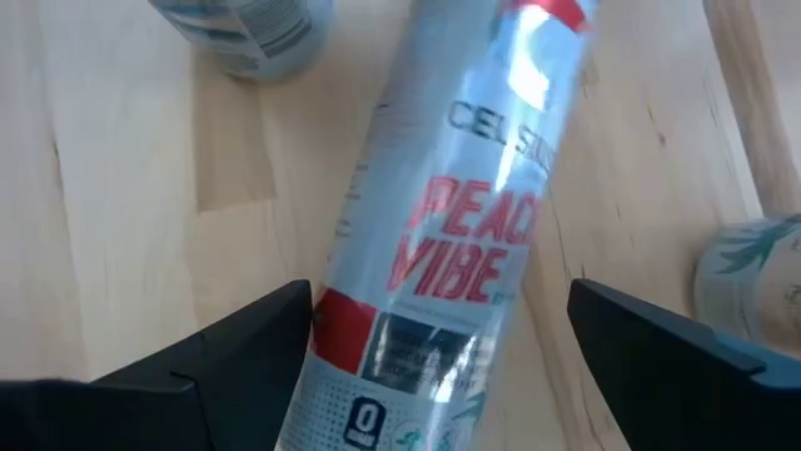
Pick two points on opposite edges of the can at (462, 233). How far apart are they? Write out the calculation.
Physical size ≈ 4.7 cm
Endpoints: (347, 201), (527, 251)
Apparent size = √((527 - 347)² + (251 - 201)²) = 187 px
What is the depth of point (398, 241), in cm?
9.1
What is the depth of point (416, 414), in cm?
8.8
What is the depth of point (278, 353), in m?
0.084
